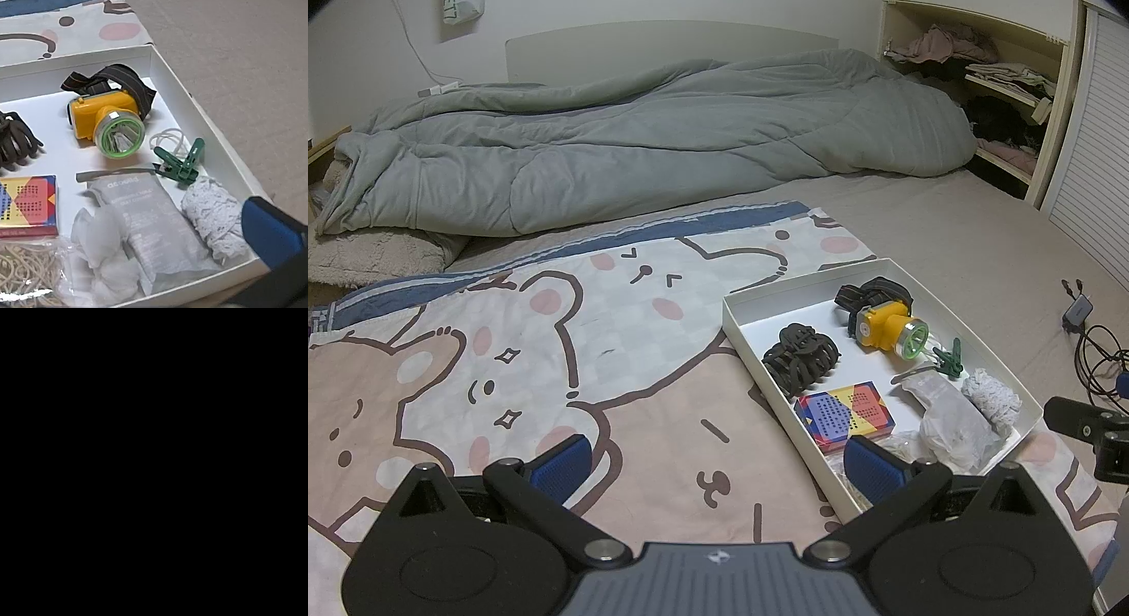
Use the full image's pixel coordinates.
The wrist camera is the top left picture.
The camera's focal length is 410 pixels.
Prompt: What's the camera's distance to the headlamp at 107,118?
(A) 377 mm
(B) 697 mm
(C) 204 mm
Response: A

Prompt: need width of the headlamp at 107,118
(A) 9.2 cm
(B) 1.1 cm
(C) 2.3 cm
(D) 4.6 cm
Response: A

